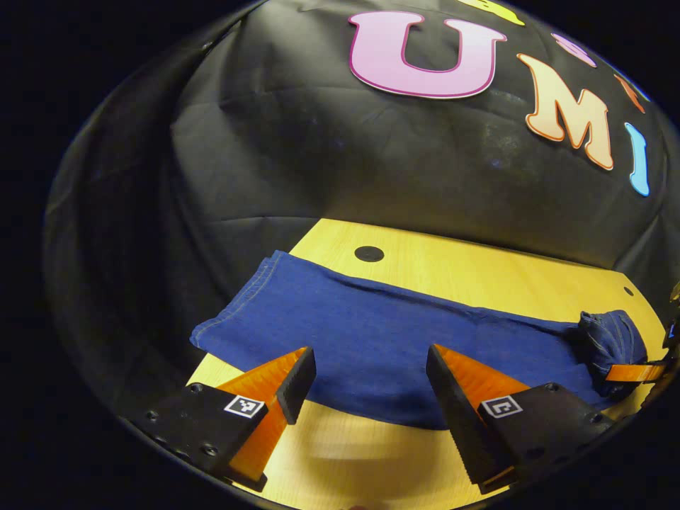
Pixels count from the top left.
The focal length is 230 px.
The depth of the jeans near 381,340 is 22 cm.
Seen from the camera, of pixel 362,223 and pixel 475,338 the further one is pixel 362,223.
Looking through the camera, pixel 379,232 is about 46 cm away.
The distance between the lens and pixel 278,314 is 26 cm.
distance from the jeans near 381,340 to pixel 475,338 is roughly 11 cm
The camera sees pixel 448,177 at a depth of 38 cm.
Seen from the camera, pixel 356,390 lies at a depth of 17 cm.
